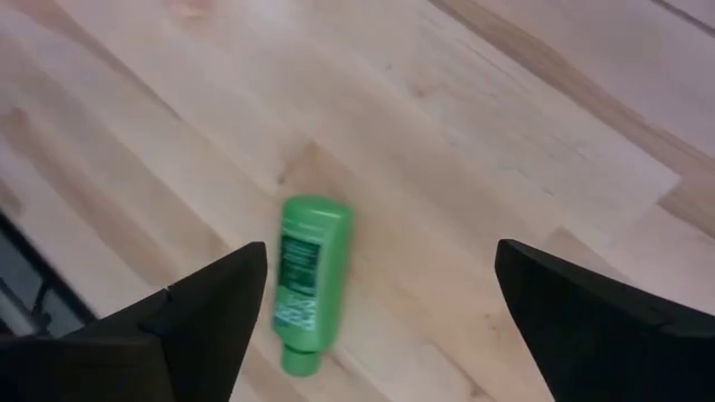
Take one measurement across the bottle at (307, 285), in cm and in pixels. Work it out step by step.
Actual span ≈ 3.4 cm
Edge pixels: (277, 283), (341, 289)
Span in the image = √((341 - 277)² + (289 - 283)²) = 64 px
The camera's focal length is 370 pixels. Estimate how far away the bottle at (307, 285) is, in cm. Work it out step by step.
Distance = focal length × actual span / span in the image = 370 × 3.4 / 64 = 19.7 cm
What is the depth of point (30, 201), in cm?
30.2
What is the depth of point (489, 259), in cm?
17.7
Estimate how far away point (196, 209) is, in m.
0.238
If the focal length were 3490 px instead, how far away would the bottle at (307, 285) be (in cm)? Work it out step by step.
Distance = focal length × actual span / span in the image = 3490 × 3.4 / 64 = 185.4 cm
